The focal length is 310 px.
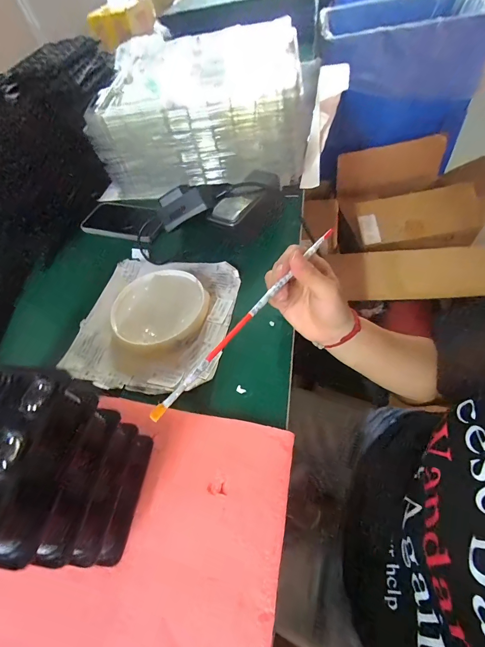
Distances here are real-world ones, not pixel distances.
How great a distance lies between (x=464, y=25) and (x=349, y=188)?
596 mm

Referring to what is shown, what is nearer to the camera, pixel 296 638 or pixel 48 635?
pixel 48 635

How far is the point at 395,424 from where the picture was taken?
0.55 m

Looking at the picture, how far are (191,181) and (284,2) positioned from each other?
0.94m

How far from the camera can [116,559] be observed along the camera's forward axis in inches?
9.67

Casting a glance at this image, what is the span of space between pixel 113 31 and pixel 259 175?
131.2 cm

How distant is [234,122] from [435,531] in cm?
55.3

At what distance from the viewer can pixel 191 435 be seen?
11.63 inches

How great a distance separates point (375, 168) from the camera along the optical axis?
4.326 ft

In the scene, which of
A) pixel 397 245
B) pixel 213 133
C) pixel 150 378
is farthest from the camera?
pixel 397 245

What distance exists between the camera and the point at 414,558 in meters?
0.31

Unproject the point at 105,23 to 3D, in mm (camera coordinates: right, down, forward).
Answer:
(-529, -1153, 1207)

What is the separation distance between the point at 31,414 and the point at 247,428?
0.568ft

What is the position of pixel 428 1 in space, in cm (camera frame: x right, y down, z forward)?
(73.0, -126.1, 122.7)

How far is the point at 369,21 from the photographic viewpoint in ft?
4.37

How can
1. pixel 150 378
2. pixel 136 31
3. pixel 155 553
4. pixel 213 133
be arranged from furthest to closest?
pixel 136 31 → pixel 213 133 → pixel 150 378 → pixel 155 553

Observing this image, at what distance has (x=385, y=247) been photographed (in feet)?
3.54

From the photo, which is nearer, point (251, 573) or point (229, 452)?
point (251, 573)

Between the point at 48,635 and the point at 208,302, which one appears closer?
the point at 48,635

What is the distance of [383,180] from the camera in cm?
140.5

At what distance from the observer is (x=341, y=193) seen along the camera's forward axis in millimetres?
1472

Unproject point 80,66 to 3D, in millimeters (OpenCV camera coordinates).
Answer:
(-271, -431, 525)

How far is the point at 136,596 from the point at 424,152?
159.3 centimetres
